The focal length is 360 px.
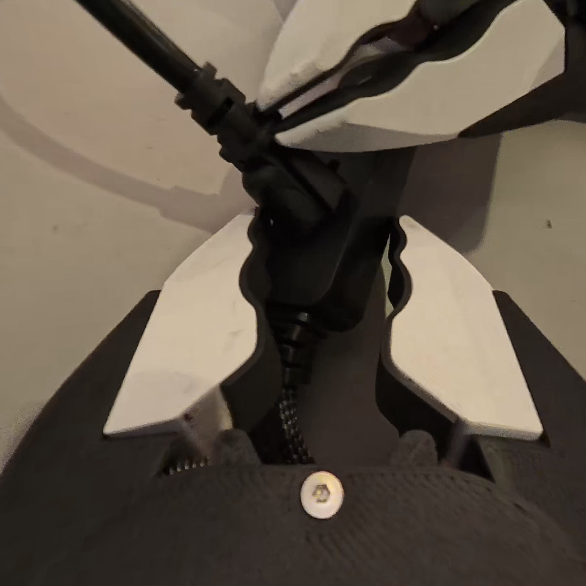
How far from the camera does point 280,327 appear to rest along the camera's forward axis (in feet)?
0.395

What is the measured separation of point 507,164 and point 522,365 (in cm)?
15.4

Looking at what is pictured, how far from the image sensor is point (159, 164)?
0.150 metres

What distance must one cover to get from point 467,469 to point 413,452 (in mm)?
14

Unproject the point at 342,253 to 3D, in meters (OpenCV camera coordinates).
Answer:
(0.017, -0.014, 0.112)

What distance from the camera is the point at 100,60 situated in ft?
0.508

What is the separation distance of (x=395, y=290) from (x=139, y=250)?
0.098 metres

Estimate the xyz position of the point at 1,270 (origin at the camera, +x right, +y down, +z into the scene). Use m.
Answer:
(-0.099, -0.010, 0.136)

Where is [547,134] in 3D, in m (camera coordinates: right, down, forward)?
(0.151, -0.095, 0.184)

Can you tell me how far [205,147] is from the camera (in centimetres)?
15.4

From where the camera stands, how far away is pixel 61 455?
0.221 ft

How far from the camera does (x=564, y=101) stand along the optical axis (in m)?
0.100

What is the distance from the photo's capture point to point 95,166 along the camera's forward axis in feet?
0.481

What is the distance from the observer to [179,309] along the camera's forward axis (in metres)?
0.091

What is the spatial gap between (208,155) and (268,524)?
141mm

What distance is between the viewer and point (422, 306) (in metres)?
0.085

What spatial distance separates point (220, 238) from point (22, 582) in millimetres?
80

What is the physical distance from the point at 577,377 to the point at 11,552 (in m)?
0.094
